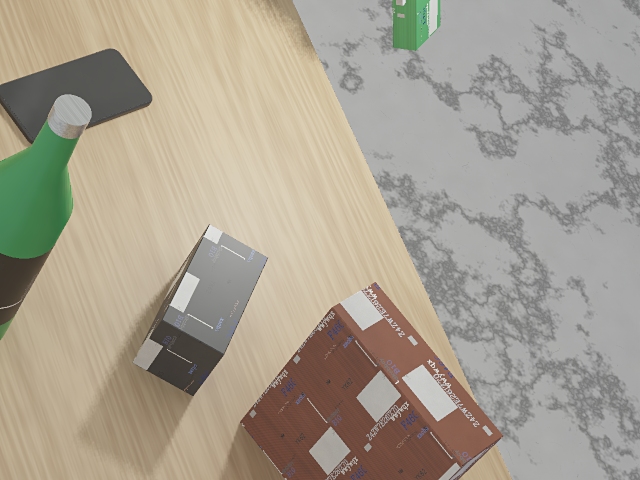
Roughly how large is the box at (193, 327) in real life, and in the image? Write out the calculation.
Actual size ≈ 14.6 cm
Opposite edges: (167, 381), (237, 240)
Apparent size = √((237 - 167)² + (381 - 240)²) = 157 px
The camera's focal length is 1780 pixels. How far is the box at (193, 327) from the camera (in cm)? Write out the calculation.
Depth = focal length × actual size / apparent size = 1780 × 14.6 / 157 = 165.5 cm
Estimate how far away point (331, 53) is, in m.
3.025
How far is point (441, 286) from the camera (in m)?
2.828
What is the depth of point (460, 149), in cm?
302.7
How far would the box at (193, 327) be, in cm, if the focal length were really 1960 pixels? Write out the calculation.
Depth = focal length × actual size / apparent size = 1960 × 14.6 / 157 = 182.3 cm
